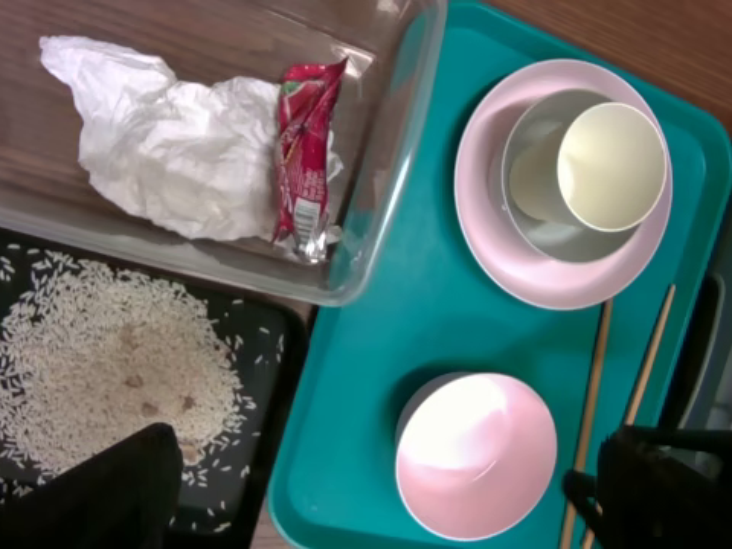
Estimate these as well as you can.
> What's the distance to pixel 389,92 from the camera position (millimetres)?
About 327 millimetres from the camera.
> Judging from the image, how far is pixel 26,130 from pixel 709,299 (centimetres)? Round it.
About 52 centimetres, straight-line.
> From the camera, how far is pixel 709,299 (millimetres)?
Estimated at 403 millimetres.
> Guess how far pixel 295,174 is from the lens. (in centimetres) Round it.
The camera is 31 centimetres from pixel 295,174.
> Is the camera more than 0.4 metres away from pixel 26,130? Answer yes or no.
No
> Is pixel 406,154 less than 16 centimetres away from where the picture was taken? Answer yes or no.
No
